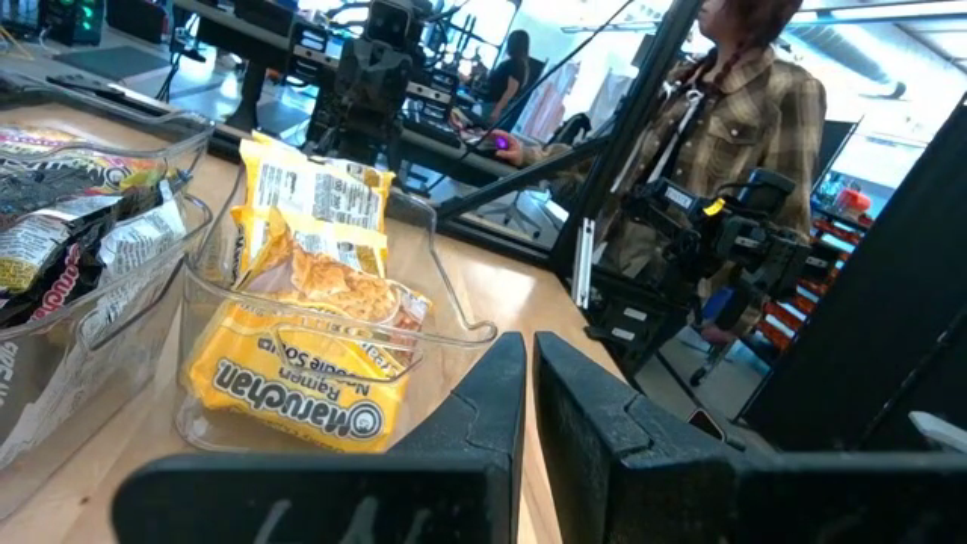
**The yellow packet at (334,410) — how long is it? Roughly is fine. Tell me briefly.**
11 centimetres, roughly.

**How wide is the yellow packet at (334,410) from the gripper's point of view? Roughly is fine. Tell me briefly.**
About 6 centimetres across.

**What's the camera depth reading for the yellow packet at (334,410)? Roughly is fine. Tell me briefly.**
27 centimetres.

